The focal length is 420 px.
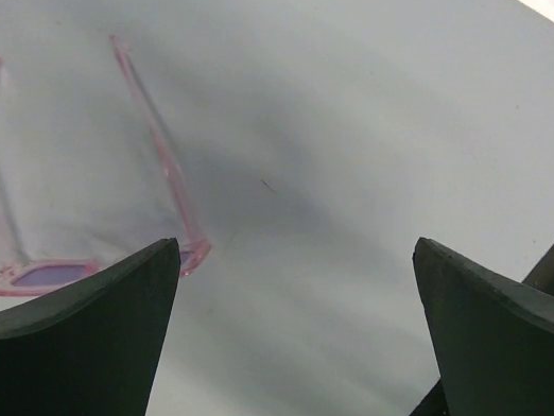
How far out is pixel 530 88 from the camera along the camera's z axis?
0.226 metres

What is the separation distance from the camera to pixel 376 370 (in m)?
0.291

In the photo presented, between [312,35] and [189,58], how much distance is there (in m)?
0.076

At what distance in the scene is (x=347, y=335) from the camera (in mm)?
288

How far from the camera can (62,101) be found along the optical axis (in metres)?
0.277

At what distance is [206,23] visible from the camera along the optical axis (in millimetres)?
247

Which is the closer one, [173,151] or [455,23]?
[455,23]

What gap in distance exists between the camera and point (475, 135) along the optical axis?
0.238 meters

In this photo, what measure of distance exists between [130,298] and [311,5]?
195 mm

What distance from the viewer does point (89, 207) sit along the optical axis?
29.5 cm

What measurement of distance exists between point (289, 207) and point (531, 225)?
0.494 ft

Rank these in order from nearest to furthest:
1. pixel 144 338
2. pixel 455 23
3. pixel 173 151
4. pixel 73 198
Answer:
pixel 144 338, pixel 455 23, pixel 173 151, pixel 73 198

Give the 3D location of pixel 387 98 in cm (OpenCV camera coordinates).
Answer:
(6.6, -6.5, 24.1)

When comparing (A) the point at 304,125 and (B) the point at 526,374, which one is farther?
(A) the point at 304,125

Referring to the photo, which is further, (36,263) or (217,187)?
(36,263)

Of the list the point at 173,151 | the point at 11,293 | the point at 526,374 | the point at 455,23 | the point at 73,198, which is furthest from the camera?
the point at 11,293

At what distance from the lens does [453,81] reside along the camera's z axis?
0.232m

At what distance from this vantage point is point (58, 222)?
11.90 inches

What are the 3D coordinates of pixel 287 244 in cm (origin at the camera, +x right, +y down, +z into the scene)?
(0.7, 2.4, 27.7)

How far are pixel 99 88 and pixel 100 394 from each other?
22.3cm

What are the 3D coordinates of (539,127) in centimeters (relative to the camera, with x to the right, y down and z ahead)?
(15.2, -4.6, 23.0)

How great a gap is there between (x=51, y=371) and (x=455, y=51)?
23.8 centimetres

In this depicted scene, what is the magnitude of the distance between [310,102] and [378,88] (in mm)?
41
